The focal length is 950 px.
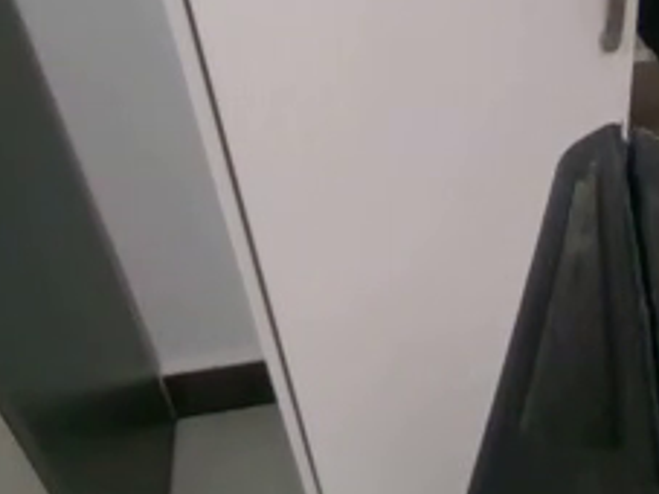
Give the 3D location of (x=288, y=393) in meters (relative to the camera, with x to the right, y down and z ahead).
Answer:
(-0.025, 0.103, 0.709)

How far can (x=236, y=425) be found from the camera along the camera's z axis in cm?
110.4

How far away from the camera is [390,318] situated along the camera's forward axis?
660 mm

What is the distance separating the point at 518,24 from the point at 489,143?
8.1 centimetres

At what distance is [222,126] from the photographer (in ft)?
1.788

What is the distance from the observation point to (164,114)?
864 mm

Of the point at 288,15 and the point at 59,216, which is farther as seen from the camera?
the point at 59,216

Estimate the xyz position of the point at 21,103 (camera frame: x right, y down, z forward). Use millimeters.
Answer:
(-225, -110, 786)

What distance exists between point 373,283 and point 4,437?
0.275m

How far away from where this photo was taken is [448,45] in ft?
1.682

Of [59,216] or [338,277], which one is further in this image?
[59,216]

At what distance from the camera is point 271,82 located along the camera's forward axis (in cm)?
52.6

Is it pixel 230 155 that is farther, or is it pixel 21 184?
pixel 21 184

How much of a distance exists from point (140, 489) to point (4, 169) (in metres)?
0.369

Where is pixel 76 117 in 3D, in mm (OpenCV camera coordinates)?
(-204, -110, 864)

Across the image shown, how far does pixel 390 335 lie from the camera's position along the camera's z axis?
0.672m

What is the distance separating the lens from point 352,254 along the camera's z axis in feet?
2.021

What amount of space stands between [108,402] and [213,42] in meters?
0.479

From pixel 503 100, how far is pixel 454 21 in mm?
60

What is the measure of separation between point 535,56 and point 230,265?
0.526m

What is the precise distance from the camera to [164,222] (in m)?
0.948
